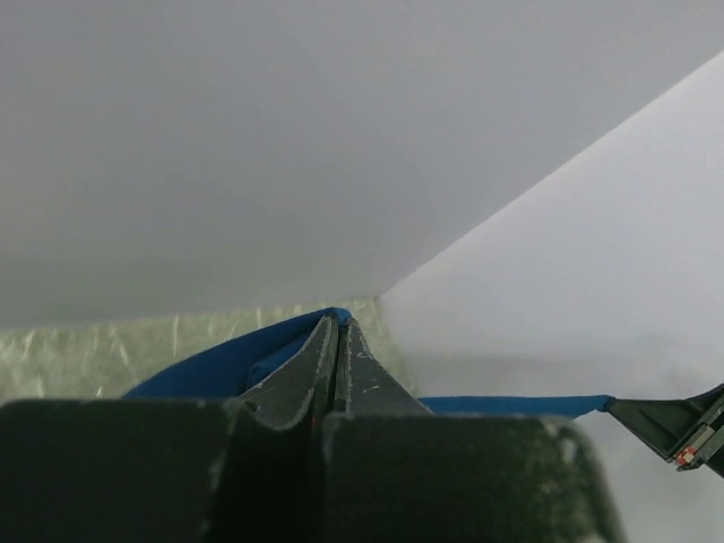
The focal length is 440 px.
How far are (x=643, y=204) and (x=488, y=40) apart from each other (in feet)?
1.524

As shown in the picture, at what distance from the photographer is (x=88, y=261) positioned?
0.462m

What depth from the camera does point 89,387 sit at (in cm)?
52.4

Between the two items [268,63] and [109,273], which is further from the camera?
[109,273]

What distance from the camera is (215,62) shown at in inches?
12.69

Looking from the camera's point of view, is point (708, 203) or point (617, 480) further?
point (617, 480)

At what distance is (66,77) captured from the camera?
285mm

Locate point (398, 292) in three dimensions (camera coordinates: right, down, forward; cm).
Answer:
(8.8, 4.1, 101.6)

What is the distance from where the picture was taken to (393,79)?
42.0cm

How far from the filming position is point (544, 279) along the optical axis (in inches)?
32.17

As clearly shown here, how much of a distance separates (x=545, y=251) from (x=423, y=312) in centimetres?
28.9

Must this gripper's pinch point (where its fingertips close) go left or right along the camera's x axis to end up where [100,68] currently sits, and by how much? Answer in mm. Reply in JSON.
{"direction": "left", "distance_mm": 166}

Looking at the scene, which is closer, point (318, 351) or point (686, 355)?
point (318, 351)

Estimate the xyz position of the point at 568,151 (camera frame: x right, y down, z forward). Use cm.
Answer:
(35.8, -21.2, 75.7)

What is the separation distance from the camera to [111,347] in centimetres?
56.5

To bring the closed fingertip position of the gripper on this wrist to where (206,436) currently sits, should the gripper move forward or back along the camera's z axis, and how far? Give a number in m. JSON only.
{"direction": "back", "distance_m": 0.116}

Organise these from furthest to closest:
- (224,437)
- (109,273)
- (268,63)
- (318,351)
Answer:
(109,273) > (268,63) > (318,351) > (224,437)

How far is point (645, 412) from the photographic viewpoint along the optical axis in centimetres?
50.3

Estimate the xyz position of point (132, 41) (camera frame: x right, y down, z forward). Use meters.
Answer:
(-0.147, -0.151, 0.283)

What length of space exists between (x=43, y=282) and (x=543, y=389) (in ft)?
2.597

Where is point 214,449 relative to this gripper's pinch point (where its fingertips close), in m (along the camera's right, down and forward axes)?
(-0.005, -0.004, -0.115)

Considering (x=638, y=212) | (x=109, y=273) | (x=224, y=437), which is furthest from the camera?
(x=638, y=212)

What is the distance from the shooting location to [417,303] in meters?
0.986

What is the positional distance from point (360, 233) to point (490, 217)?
0.320 m

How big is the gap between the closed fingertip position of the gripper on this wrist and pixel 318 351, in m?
0.040

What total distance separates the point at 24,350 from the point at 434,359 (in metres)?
0.721

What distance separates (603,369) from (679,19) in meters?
0.525
